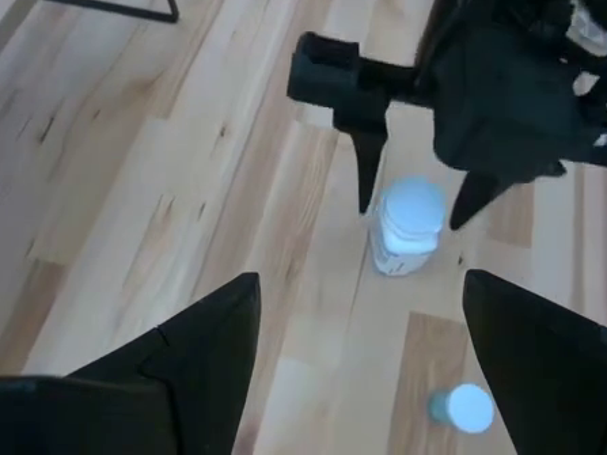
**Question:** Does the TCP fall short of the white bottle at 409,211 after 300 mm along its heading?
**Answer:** No

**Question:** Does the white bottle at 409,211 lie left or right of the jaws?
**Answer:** That's right.

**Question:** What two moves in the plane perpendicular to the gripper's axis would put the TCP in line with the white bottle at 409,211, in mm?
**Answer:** You'd move 45 mm right and 38 mm down.

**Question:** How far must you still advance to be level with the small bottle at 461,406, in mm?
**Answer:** I'd say 106 mm.

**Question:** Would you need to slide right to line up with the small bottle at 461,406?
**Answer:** Yes

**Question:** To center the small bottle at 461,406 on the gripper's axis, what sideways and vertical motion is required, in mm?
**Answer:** Shift 71 mm right and 137 mm down.

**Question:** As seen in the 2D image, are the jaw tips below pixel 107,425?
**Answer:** No.

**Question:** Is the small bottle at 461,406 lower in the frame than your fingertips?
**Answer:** Yes.

